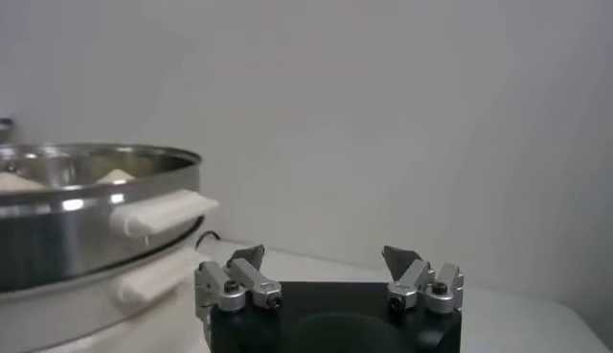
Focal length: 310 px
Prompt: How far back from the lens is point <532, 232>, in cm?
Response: Roughly 50.2cm.

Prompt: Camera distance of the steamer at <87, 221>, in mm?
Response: Its depth is about 240mm.

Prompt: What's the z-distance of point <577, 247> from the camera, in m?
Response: I'd estimate 0.488m.

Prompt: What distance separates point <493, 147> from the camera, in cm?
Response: Close to 49.2cm.

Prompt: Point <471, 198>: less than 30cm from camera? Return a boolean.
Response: False

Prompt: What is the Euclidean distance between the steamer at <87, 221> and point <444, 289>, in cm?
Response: ~25.3cm

